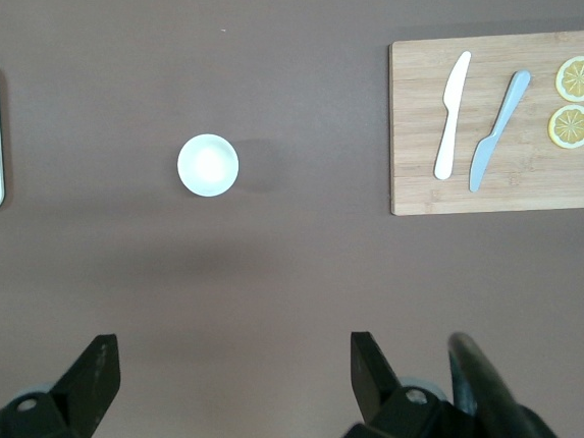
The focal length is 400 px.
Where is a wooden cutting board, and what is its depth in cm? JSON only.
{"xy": [533, 173], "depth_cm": 54.8}
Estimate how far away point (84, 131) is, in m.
0.57
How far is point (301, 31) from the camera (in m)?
0.54
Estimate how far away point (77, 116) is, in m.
0.57
